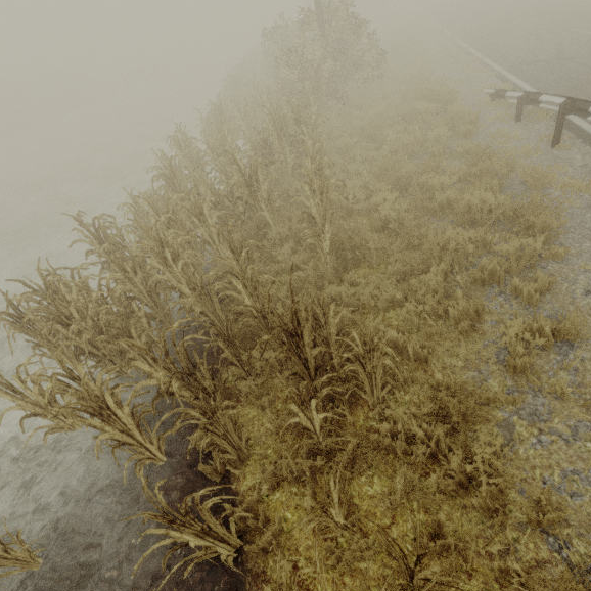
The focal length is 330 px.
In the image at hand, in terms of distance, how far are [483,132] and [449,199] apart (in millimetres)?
4107

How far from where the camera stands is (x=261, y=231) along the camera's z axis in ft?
23.8

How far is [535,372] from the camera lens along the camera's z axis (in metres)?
3.65

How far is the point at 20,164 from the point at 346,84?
24111 millimetres

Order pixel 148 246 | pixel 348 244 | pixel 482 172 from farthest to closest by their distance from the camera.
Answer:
1. pixel 482 172
2. pixel 348 244
3. pixel 148 246

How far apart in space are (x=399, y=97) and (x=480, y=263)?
9823 mm

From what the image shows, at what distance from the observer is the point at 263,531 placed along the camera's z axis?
337cm

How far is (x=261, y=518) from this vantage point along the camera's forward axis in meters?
3.26

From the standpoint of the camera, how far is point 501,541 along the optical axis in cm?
282

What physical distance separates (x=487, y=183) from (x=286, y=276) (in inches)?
170

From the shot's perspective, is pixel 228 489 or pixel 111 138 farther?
pixel 111 138

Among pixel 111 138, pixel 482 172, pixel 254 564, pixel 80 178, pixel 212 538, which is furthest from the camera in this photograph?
pixel 111 138

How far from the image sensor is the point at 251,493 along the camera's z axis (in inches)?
145

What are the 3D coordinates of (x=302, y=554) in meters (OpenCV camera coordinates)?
(0.07, 2.48, 3.15)

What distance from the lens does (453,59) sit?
15710 mm

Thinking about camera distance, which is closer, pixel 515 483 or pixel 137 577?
pixel 515 483

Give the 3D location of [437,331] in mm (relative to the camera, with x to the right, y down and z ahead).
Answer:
(1971, 502, 4514)

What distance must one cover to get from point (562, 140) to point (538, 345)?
20.6ft

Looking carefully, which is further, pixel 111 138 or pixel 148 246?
pixel 111 138

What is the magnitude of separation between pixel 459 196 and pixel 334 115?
27.4 feet

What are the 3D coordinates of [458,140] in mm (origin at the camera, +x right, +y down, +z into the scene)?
(4426, -4198, 8758)

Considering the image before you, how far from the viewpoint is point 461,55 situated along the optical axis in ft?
50.0
